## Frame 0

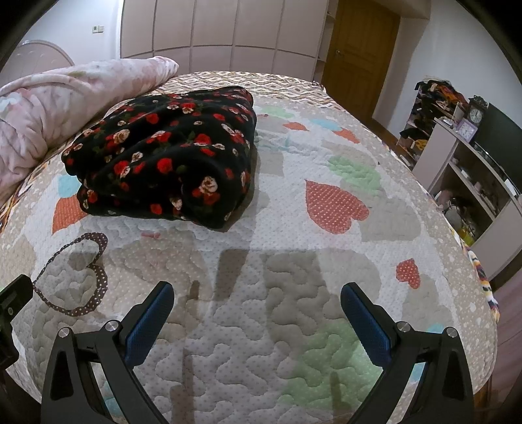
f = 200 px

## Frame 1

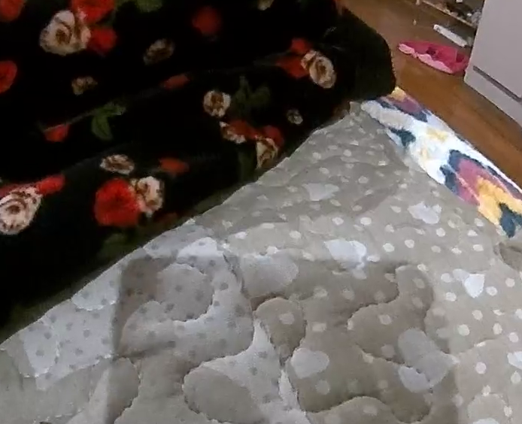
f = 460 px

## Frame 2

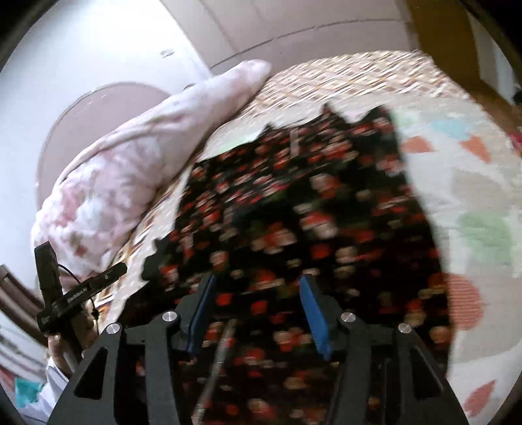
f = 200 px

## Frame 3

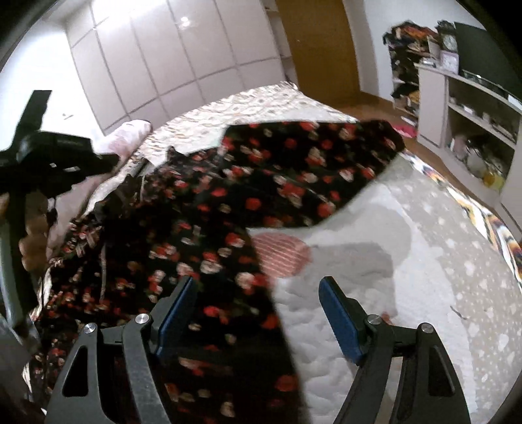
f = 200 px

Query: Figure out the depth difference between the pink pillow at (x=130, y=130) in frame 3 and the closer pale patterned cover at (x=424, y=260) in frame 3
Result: 0.739m
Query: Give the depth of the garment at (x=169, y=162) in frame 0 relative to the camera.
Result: 0.135m
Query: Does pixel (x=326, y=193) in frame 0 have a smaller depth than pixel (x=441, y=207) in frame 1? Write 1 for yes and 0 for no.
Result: 0
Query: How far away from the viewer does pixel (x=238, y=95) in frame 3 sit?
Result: 1.037m
